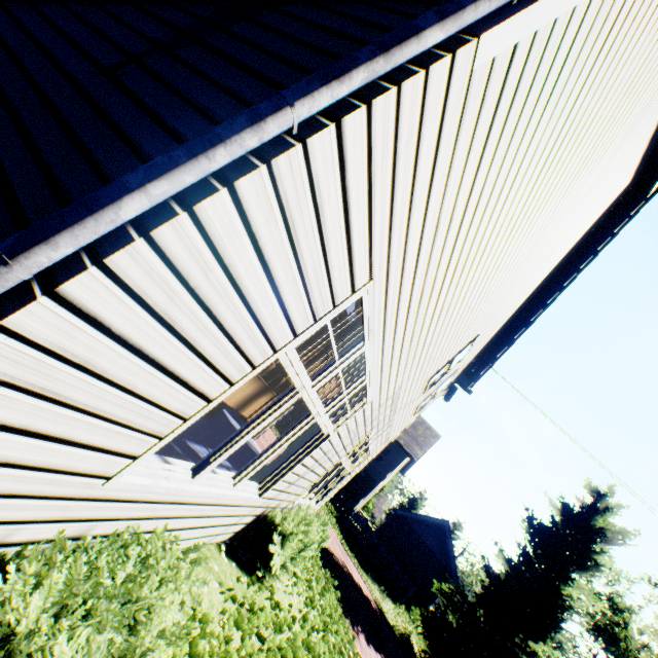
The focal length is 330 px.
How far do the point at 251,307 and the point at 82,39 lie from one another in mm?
2048

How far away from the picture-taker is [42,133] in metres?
1.51

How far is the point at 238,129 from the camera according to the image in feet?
3.68

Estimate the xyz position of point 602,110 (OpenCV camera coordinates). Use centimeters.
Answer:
(260, -207, 312)

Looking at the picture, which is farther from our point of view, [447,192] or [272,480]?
[272,480]

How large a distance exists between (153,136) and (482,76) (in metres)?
1.61

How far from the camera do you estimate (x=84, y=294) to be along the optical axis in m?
1.09

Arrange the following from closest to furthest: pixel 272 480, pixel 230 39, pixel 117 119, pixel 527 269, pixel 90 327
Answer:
pixel 90 327 → pixel 117 119 → pixel 230 39 → pixel 272 480 → pixel 527 269

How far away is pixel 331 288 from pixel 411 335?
2163 millimetres

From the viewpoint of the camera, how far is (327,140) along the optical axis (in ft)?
4.30

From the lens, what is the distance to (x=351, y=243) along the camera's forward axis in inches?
74.1

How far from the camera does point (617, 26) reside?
222 cm

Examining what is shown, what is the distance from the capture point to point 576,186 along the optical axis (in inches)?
172

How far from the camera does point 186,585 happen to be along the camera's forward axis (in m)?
2.41

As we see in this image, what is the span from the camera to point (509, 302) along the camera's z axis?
24.0 ft

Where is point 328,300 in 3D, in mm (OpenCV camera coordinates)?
(-3, -184, 2143)

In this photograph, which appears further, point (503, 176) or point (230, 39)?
point (503, 176)

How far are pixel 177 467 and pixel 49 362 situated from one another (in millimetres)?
2006

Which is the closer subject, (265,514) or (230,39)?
(230,39)

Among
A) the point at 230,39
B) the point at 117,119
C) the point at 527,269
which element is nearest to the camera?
the point at 117,119

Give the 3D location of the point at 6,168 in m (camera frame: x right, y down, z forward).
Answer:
(-1.37, -0.69, 1.40)

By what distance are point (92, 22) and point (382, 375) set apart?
410cm

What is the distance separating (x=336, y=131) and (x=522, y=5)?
1.17 m
